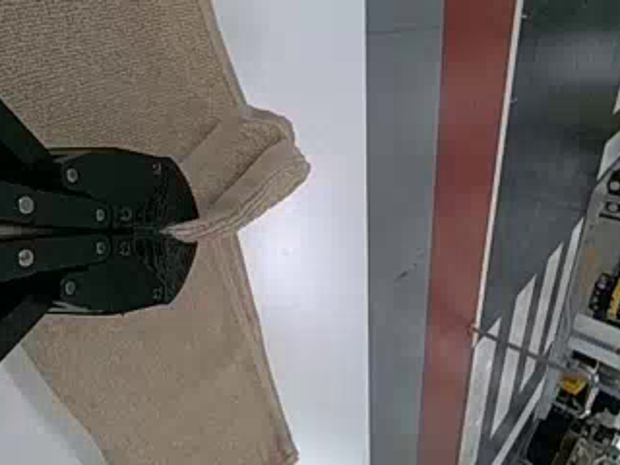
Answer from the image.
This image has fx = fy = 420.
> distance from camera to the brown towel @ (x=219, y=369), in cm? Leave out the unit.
41.2
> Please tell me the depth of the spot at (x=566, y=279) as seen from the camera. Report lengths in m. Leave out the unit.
5.747
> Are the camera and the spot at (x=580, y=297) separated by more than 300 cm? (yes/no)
yes
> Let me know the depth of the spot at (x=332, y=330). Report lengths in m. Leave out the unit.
0.548
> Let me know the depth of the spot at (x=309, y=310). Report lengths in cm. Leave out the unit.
50.3
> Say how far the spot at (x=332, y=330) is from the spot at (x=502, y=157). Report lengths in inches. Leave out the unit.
109.8
